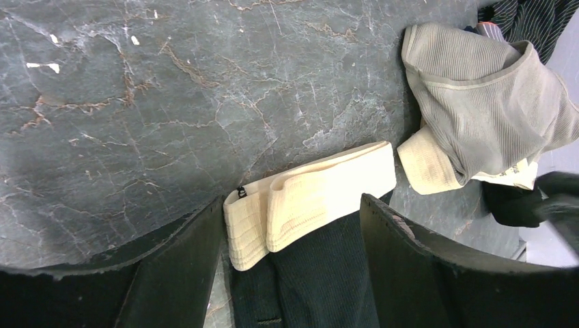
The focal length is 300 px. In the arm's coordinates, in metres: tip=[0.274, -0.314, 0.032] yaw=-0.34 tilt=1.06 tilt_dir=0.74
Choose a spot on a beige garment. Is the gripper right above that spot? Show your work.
Beige garment: pixel (306, 196)
Going straight down, the gripper lands at: (281, 200)
Offset right in the picture ≈ 0.020 m
Offset up in the picture ≈ 0.001 m
Picture right, in the arm's axes = (cos(yaw), sin(yaw)) = (cos(-0.34), sin(-0.34)) = (0.943, -0.333)
Picture up, in the arm's axes = (-sin(yaw), cos(yaw)) = (0.333, 0.943)
Move = offset right × picture right + offset up × picture up = 0.020 × (0.943, -0.333) + 0.001 × (0.333, 0.943) = (0.019, -0.006) m
Goal = tip + move = (0.274, -0.314) + (0.019, -0.006) = (0.293, -0.320) m
Distance to move = √(0.019² + (-0.006)²) = 0.01992 m
Lined up (within 0.02 m)? 0.01992 < 0.02, so yes
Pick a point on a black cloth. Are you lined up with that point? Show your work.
Black cloth: pixel (304, 288)
Going straight down, the gripper lands at: (281, 200)
Offset right in the picture ≈ 0.020 m
Offset up in the picture ≈ -0.053 m
Picture right, in the arm's axes = (cos(yaw), sin(yaw)) = (cos(-0.34), sin(-0.34)) = (0.943, -0.333)
Picture up, in the arm's axes = (-sin(yaw), cos(yaw)) = (0.333, 0.943)
Move = offset right × picture right + offset up × picture up = 0.020 × (0.943, -0.333) + (-0.053) × (0.333, 0.943) = (0.001, -0.057) m
Goal = tip + move = (0.274, -0.314) + (0.001, -0.057) = (0.275, -0.371) m
Distance to move = √(0.001² + (-0.057)²) = 0.057 m
Lined up (within 0.02 m)? 0.057 ≥ 0.02, so no
